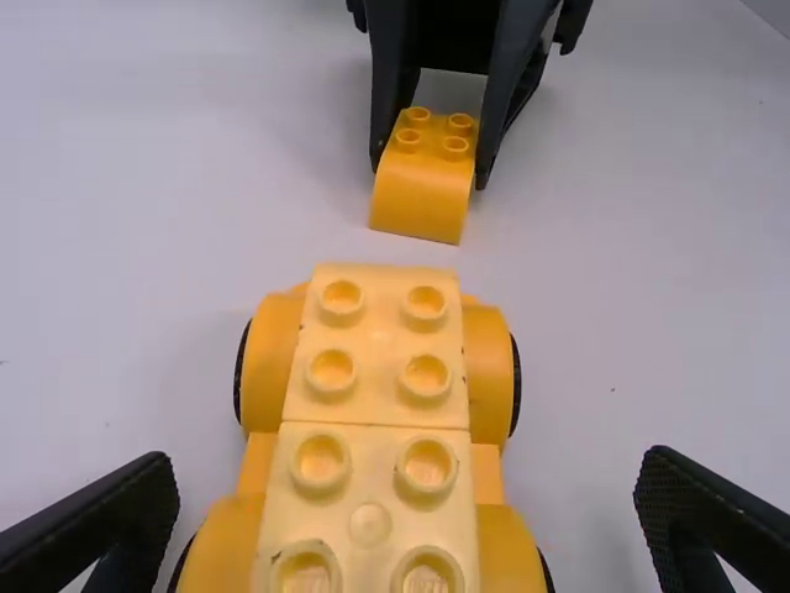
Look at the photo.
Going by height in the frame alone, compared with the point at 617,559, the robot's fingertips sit higher.
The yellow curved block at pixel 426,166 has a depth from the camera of 0.16 m.
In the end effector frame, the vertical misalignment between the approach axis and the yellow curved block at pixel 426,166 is 0.04 m up.
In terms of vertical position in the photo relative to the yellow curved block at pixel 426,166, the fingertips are further down.
